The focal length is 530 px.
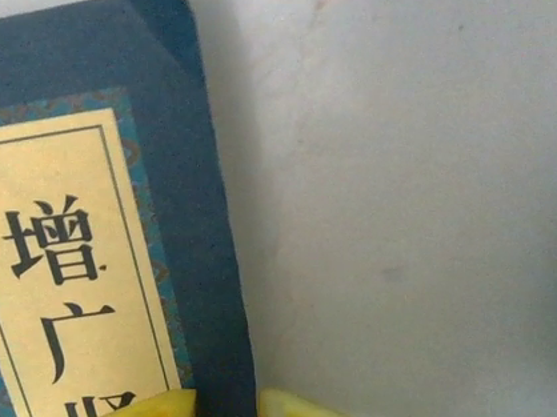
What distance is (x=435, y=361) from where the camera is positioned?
0.086 meters

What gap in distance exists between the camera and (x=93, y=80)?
69 millimetres

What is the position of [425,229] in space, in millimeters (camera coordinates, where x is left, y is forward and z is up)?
(-21, 78, -3)

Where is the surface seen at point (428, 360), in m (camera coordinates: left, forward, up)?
(-0.024, 0.086, -0.024)

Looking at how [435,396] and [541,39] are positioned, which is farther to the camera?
[435,396]

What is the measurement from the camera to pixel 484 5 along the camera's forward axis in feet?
0.220

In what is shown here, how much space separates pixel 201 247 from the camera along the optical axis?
0.256ft

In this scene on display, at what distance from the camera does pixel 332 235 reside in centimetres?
8.3

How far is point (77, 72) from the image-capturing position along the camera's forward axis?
6.9 cm

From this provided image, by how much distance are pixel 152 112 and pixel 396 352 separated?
54mm

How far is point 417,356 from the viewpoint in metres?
0.086

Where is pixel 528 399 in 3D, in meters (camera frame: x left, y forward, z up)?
(-0.038, 0.084, -0.030)

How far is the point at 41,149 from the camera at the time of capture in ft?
0.235

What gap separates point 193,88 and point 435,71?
3.2 centimetres

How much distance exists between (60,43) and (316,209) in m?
0.044

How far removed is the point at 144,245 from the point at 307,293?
2.8cm

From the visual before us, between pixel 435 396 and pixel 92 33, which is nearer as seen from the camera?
pixel 92 33

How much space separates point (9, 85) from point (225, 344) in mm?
50

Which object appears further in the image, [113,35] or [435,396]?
[435,396]

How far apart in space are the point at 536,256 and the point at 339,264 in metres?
0.027

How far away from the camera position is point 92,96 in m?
0.070
